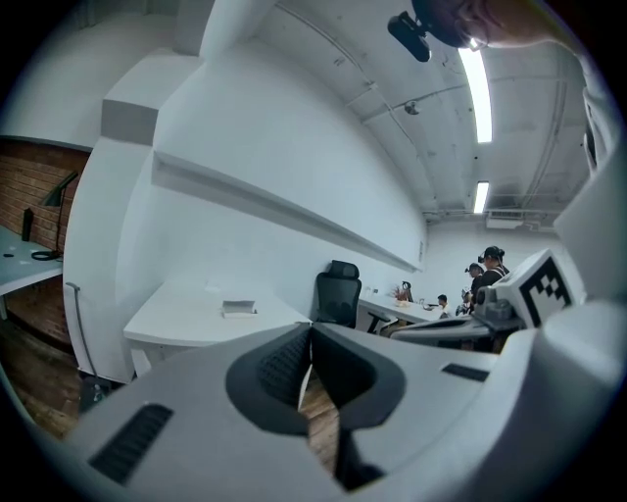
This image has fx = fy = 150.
**Question:** Does the spot at pixel (216, 198) appear deeper in the image than the spot at pixel (208, 172)? Write 1 for yes and 0 for no.
**Answer:** 1

**Question:** Does the low box seen at (239, 308) appear deeper in the image than the spot at pixel (199, 241)? Write 1 for yes and 0 for no.
**Answer:** 0

**Question:** Does the spot at pixel (429, 152) appear deeper in the image than the spot at pixel (285, 312)? Write 1 for yes and 0 for no.
**Answer:** 1

**Question:** Does the spot at pixel (226, 129) appear deeper in the image than the spot at pixel (407, 207)? Write 1 for yes and 0 for no.
**Answer:** 0

**Question:** Can you estimate how far the spot at pixel (226, 129) is from the low box seen at (239, 308) (cm)? Roughly is fine. Say it as you would aloud.
**Answer:** one hundred six centimetres

**Question:** Length of the straight line joining the spot at pixel (407, 207) and the spot at pixel (285, 312) (cm)? Roughly is fine. Say it as you would aloud.
**Answer:** three hundred eighteen centimetres

**Question:** How far do you reckon the spot at pixel (208, 172) is from the spot at pixel (429, 152) (cm)? Roughly is fine. Say it as you would aloud.
**Answer:** three hundred thirty-five centimetres

